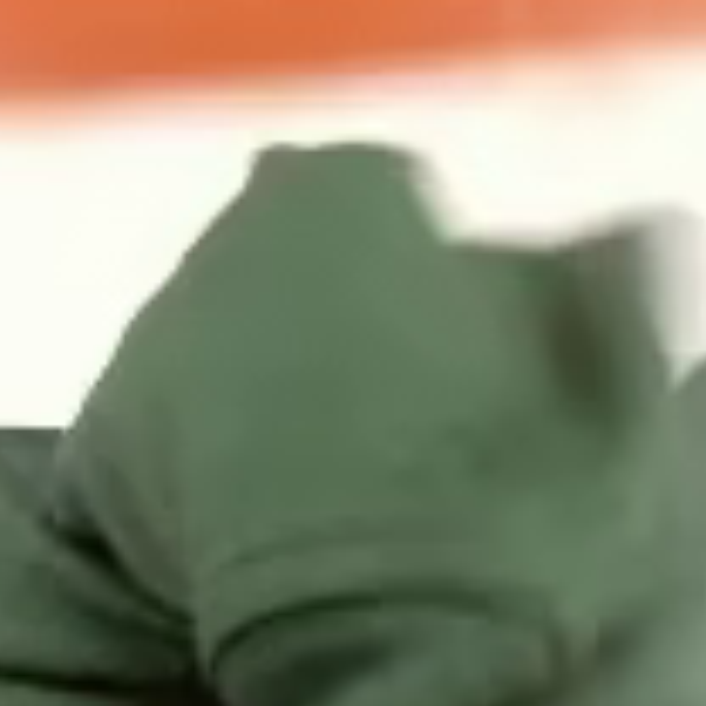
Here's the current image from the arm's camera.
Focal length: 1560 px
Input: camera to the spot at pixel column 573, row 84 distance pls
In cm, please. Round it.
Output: ~54 centimeters.
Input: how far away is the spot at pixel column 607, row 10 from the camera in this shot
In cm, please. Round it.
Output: ~54 centimeters.
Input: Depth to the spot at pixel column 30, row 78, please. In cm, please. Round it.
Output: ~55 centimeters.
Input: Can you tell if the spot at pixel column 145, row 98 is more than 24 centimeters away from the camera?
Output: Yes.
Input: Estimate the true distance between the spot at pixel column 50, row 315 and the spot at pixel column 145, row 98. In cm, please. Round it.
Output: ~9 centimeters.
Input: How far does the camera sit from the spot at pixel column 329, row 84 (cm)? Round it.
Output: ~55 centimeters.
